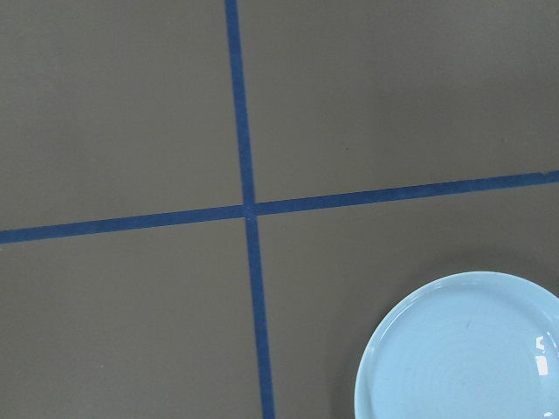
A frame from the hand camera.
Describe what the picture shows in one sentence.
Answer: A pale blue plate, partly cut off by the edge of the picture, sits on a dull grey-brown surface marked with a cross of dark blue tape.
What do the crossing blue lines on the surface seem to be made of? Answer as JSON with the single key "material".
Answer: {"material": "tape"}
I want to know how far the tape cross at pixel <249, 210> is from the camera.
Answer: Its depth is about 30.7 centimetres.
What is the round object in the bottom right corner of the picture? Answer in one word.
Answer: Plate
